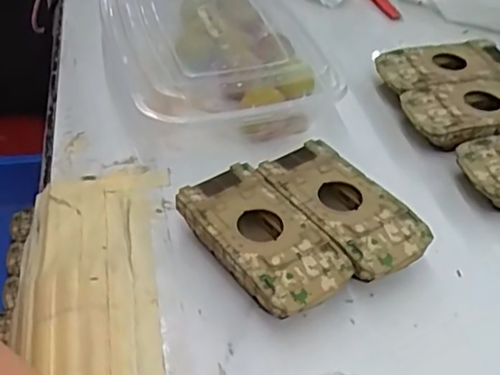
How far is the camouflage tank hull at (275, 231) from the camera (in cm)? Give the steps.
Opposite edges: (202, 181), (322, 301)
Physical span ≈ 9.2 cm
Span in pixels = √((322 - 202)² + (301 - 181)²) = 170 px
Focal length ≈ 600 px
Depth = focal length · physical span / span in pixels = 600 · 9.2 / 170 = 32.5 cm
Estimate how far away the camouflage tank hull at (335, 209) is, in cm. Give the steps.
Opposite edges: (297, 149), (405, 266)
Physical span ≈ 9.1 cm
Span in pixels = √((405 - 297)² + (266 - 149)²) = 159 px
Depth = focal length · physical span / span in pixels = 600 · 9.1 / 159 = 34.3 cm
